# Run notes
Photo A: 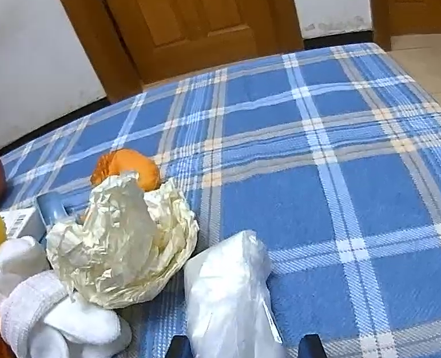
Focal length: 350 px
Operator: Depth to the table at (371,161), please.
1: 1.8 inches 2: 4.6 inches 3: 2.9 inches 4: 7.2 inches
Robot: 4
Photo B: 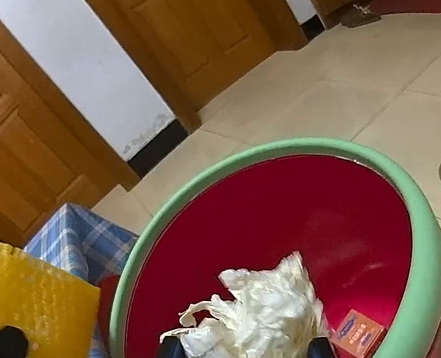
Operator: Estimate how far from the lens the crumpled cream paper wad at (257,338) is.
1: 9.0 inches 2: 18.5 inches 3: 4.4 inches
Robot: 3
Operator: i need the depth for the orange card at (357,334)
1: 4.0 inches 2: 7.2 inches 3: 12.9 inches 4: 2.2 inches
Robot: 3
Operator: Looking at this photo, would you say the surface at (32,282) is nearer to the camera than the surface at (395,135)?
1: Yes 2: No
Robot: 1
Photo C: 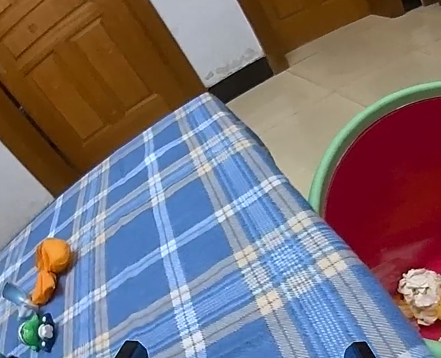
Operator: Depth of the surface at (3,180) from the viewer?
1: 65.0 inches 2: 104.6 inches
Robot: 1
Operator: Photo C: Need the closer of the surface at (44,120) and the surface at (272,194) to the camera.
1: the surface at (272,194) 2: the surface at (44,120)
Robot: 1
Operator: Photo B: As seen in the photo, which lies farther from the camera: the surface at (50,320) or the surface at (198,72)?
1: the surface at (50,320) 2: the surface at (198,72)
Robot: 2
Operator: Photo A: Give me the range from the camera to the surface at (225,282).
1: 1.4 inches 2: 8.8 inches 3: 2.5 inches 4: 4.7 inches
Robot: 4
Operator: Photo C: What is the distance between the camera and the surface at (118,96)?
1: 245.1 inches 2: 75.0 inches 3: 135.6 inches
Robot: 2
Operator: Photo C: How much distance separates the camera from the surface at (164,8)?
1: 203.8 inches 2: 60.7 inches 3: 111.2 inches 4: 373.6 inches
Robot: 2
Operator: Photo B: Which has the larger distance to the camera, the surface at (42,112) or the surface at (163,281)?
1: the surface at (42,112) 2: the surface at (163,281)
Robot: 1
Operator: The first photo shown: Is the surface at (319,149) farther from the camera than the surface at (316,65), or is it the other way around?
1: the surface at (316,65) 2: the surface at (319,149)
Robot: 1
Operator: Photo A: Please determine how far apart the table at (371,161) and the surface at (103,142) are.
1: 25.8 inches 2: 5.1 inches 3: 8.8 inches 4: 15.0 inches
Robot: 3
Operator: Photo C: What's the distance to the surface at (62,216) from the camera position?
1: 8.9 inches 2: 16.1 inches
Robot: 2
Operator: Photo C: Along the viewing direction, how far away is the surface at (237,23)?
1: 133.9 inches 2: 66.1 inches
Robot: 2
